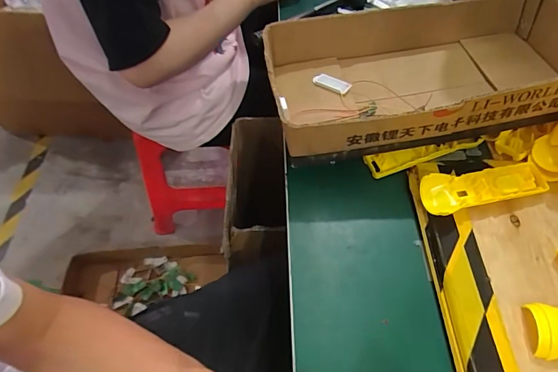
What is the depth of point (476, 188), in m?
0.456
